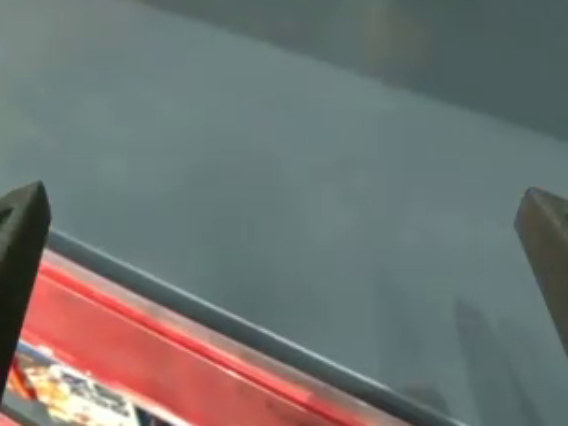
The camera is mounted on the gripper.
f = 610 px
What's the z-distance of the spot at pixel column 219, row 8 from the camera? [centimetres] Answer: Roughly 31.4 cm from the viewpoint.
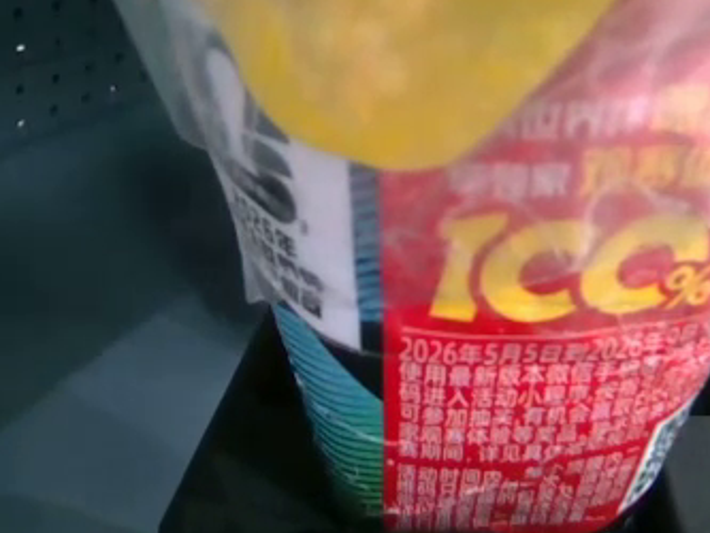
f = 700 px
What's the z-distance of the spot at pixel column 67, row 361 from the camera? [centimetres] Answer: Roughly 34.4 cm from the viewpoint.
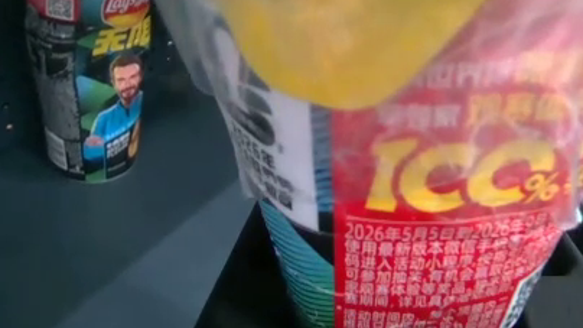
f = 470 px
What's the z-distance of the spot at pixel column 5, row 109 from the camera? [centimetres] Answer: Roughly 39.1 cm from the viewpoint.
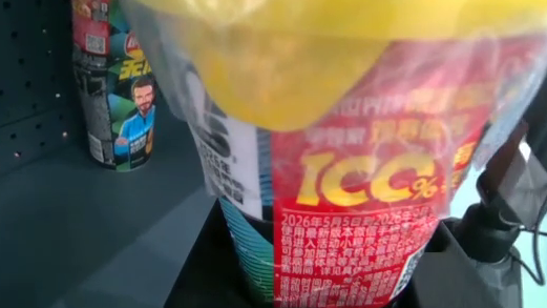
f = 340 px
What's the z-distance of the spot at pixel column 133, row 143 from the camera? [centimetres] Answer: Roughly 38.1 cm from the viewpoint.
